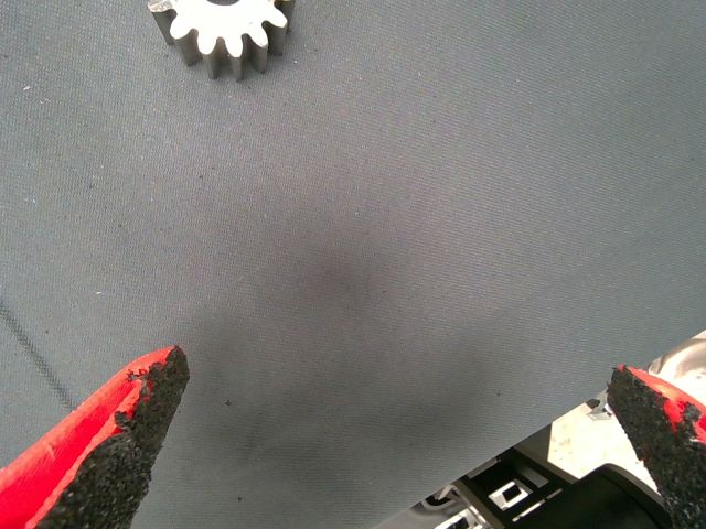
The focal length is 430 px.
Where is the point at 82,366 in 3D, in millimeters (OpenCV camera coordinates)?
(-93, 33, 142)

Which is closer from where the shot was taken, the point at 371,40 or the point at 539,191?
the point at 371,40

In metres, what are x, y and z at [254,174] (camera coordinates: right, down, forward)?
(-0.037, -0.033, 0.147)

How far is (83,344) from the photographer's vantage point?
0.463 feet

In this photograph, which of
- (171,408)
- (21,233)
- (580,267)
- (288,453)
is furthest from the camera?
(580,267)

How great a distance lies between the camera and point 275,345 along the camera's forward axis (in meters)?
0.157

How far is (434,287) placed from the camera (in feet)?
0.558

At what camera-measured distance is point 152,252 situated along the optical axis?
14.3 cm

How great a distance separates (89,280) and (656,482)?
0.161 m

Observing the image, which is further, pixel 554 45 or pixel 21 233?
pixel 554 45

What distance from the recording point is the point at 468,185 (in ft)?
0.550

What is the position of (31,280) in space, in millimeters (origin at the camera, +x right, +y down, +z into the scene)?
(-105, 4, 135)

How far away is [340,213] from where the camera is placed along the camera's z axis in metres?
0.157

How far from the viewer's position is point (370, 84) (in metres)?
0.153

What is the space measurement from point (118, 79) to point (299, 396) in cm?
12.4

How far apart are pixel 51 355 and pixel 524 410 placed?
185 millimetres

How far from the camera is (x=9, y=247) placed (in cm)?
13.2

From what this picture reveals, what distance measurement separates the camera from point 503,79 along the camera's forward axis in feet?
0.542

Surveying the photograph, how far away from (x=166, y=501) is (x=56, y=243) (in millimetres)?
99

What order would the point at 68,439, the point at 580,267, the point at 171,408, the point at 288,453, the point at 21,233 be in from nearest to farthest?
the point at 68,439 → the point at 171,408 → the point at 21,233 → the point at 288,453 → the point at 580,267

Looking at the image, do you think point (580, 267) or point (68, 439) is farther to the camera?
point (580, 267)
